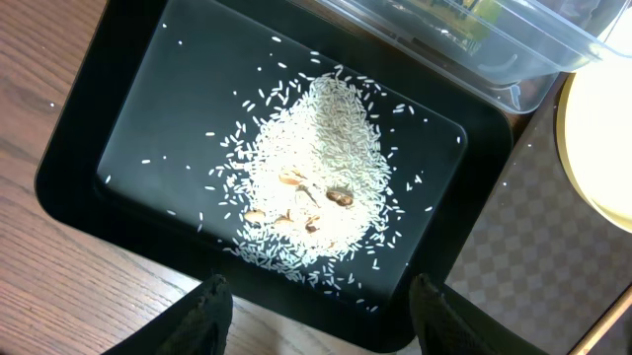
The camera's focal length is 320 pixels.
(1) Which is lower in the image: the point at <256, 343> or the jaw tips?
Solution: the point at <256, 343>
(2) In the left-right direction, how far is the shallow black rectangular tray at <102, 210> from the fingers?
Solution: left: 6.2 inches
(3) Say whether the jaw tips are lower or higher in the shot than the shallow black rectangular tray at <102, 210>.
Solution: lower
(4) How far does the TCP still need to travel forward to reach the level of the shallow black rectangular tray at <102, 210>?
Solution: 5.0 inches
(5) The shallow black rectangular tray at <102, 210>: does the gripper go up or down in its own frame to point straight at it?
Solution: down
